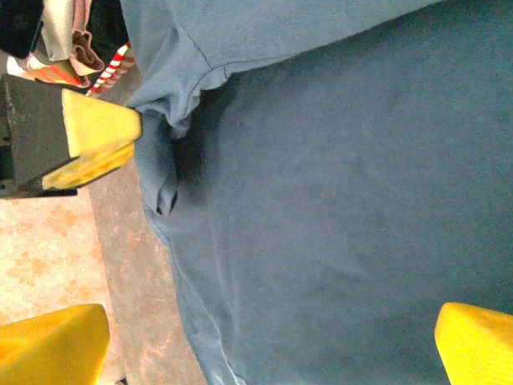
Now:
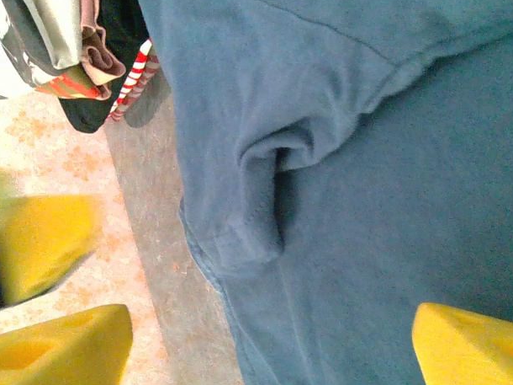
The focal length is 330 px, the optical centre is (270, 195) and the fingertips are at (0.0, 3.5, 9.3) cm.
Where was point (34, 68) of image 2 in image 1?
[31, 57]
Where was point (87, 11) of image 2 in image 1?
[78, 19]
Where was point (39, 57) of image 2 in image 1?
[39, 50]
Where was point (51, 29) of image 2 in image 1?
[49, 29]
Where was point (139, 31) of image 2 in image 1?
[119, 37]
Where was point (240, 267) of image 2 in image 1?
[181, 222]
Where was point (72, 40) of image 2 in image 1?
[65, 39]
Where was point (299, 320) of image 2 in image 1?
[220, 254]
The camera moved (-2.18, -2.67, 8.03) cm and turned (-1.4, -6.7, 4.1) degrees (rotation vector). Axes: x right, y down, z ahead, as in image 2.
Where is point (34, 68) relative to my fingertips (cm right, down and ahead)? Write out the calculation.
Match in image 1: (31, 57)
Lens distortion: small
Corrected for the turn = (31, 57) rotated by (1.4, 6.7, -4.1) degrees = (75, 73)
Disparity in x = 75 − 34 = 41 px
Pixels from centre = 75 − 270 = -195 px
Depth = (focal length × move right − pixels from centre × move ahead) ÷ disparity = (330 × (-2.18) − (-195) × 8.03) ÷ 41 = (-719.4 − (-1565.85)) ÷ 41 = 846.45 ÷ 41 = 20.6 cm
Right of the camera ≈ -15.0 cm
Down from the camera ≈ -8.0 cm
From the fingertips = (right, down, depth) − fingertips = (-15.0, -8.0, 20.6) − (0.0, 3.5, 9.3) = (-15.0, -11.5, 11.3) cm
Would the fingertips close on that exact spot? no
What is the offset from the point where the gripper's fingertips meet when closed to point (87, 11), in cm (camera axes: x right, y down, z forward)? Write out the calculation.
Match in image 1: (78, 19)
Lens distortion: small
Corrected for the turn = (78, 19) rotated by (1.4, 6.7, -4.1) degrees = (113, 32)
Disparity in x = 113 − 87 = 26 px
Pixels from centre = 113 − 270 = -157 px
Depth = (focal length × move right − pixels from centre × move ahead) ÷ disparity = (330 × (-2.18) − (-157) × 8.03) ÷ 26 = (-719.4 − (-1260.71)) ÷ 26 = 541.31 ÷ 26 = 20.8 cm
Right of the camera ≈ -11.8 cm
Down from the camera ≈ -11.7 cm
From the fingertips = (right, down, depth) − fingertips = (-11.8, -11.7, 20.8) − (0.0, 3.5, 9.3) = (-11.8, -15.2, 11.5) cm
Would the fingertips close on that exact spot? no
